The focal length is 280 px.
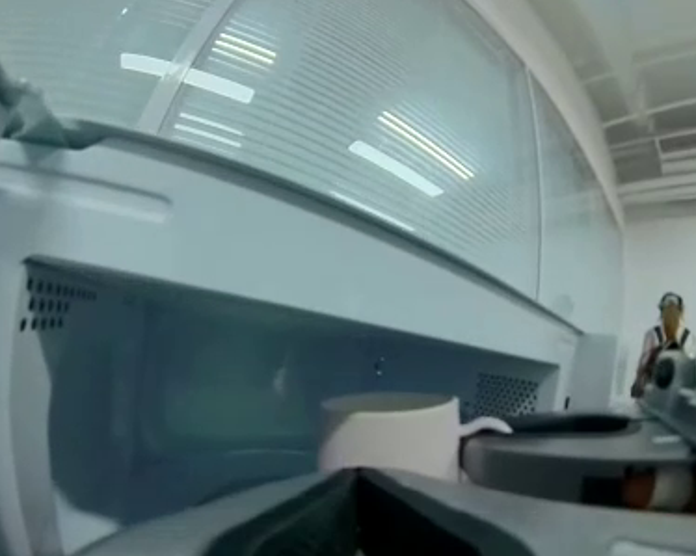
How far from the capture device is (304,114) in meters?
0.502

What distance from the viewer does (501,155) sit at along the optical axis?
35.85 inches

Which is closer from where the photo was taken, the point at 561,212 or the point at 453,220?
the point at 453,220

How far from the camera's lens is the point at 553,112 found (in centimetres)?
139.3

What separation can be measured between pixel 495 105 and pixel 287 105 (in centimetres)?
87.8

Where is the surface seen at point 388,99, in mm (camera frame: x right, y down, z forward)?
(94, -426, 631)

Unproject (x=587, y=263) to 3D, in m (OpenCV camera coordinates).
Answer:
(1.452, -0.150, 1.448)

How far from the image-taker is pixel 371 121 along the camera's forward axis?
59.2 cm

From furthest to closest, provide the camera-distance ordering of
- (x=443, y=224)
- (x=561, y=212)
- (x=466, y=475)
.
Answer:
(x=561, y=212) → (x=443, y=224) → (x=466, y=475)

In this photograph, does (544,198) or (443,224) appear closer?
(443,224)

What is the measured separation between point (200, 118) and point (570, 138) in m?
2.102

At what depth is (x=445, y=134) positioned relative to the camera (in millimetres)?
737

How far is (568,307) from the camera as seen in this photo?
1197 mm

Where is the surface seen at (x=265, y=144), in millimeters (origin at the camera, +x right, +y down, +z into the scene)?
(-135, -228, 453)

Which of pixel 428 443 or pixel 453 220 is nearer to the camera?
pixel 428 443

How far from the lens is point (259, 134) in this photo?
44.8 cm

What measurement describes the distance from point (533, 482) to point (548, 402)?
0.524 ft

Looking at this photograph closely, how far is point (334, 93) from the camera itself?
548mm

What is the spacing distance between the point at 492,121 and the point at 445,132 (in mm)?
336

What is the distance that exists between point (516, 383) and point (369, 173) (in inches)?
18.57

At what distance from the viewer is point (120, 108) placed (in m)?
0.314

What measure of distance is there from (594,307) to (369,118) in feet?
6.289

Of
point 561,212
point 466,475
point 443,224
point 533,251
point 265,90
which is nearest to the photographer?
point 466,475
